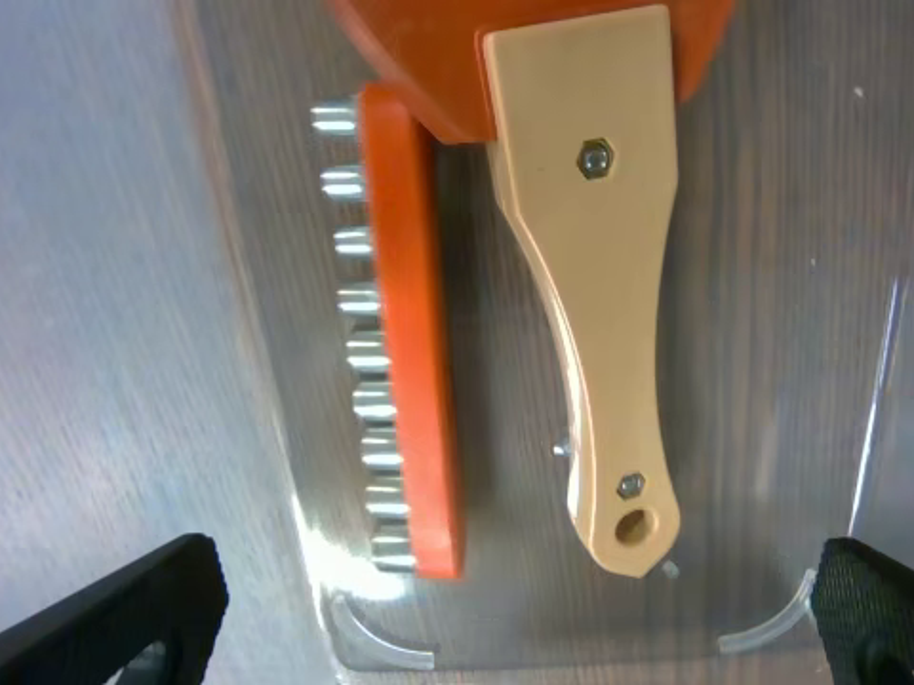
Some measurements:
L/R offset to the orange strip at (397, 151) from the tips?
Close to 2.2 centimeters to the left.
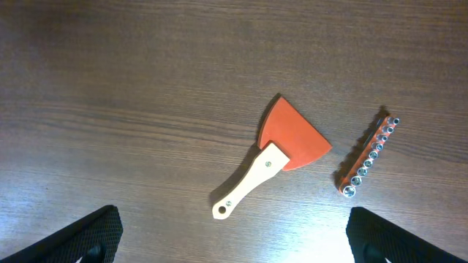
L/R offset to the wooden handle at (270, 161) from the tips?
Close to 5.0 centimeters to the right.
